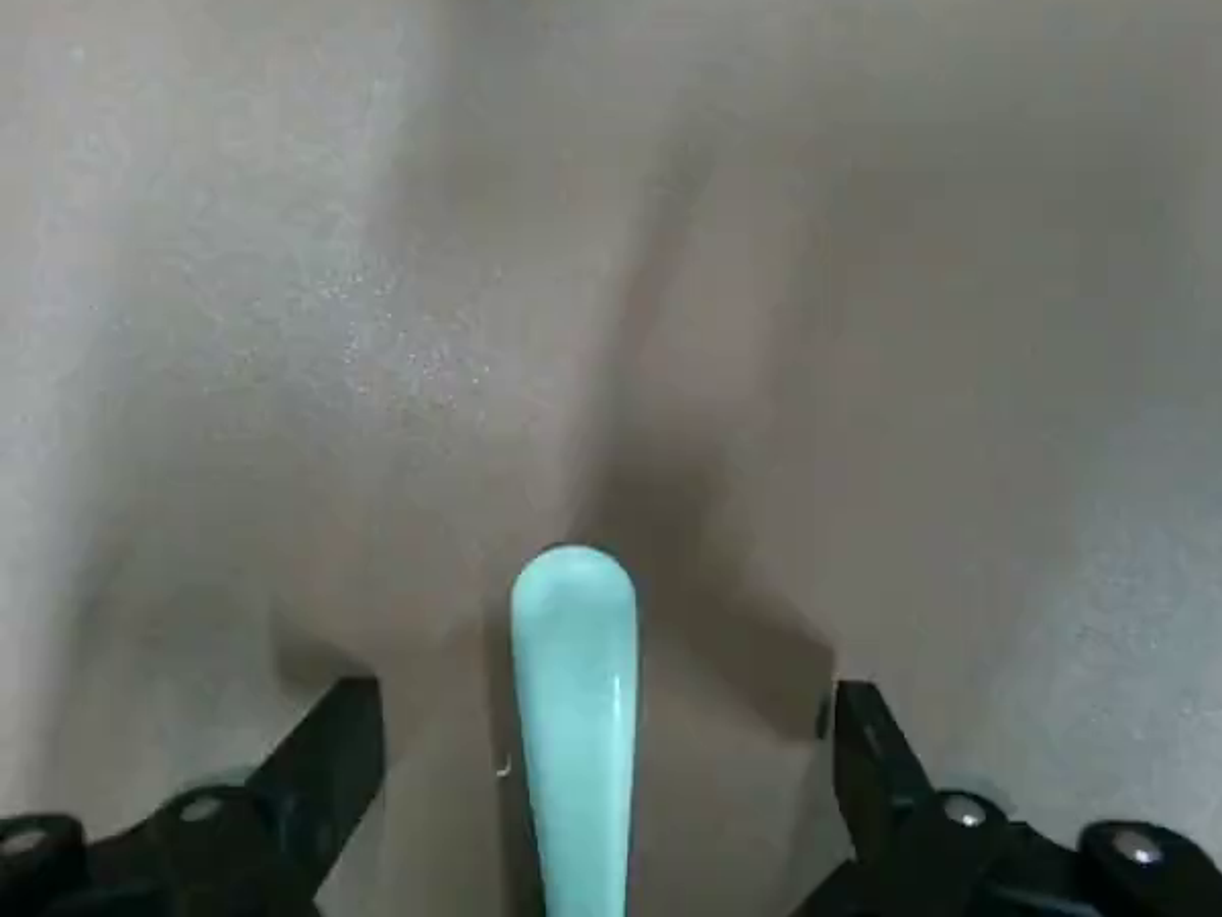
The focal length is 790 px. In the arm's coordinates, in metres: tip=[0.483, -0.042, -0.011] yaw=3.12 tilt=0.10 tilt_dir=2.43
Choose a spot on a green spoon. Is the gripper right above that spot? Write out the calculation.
Green spoon: pixel (579, 724)
Going straight down, the gripper lands at: (613, 695)
Error right in the picture ≈ -0.006 m
Error up in the picture ≈ 0.004 m
Picture right, in the arm's axes = (cos(yaw), sin(yaw)) = (cos(3.12), sin(3.12)) = (-1.000, 0.022)
Picture up, in the arm's axes = (-sin(yaw), cos(yaw)) = (-0.022, -1.000)
Move = error right × picture right + error up × picture up = -0.006 × (-1.000, 0.022) + 0.004 × (-0.022, -1.000) = (0.006, -0.004) m
Goal = tip + move = (0.483, -0.042) + (0.006, -0.004) = (0.489, -0.046) m
Length of the move = √(0.006² + (-0.004)²) = 0.007 m
Lined up (within 0.02 m)? 0.007 < 0.02, so yes
